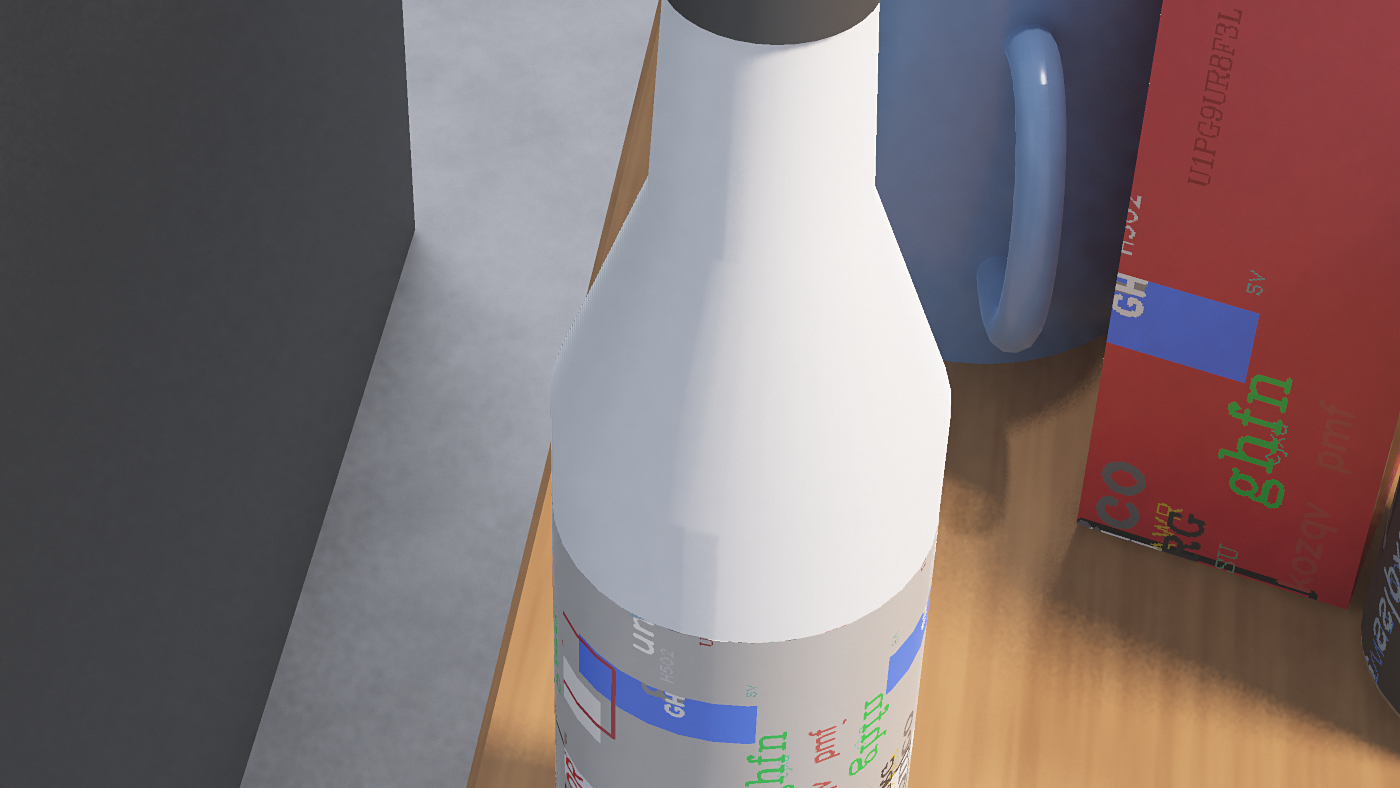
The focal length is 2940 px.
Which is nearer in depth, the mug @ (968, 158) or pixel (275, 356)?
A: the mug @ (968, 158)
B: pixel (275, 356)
A
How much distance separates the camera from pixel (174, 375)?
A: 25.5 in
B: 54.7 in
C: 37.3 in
B
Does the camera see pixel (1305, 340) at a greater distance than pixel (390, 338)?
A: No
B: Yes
A
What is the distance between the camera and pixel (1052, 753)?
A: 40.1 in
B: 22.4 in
B
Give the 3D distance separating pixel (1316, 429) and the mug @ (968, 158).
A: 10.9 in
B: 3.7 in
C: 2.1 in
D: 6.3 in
B
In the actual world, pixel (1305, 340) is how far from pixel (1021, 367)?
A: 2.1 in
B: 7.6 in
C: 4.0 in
C
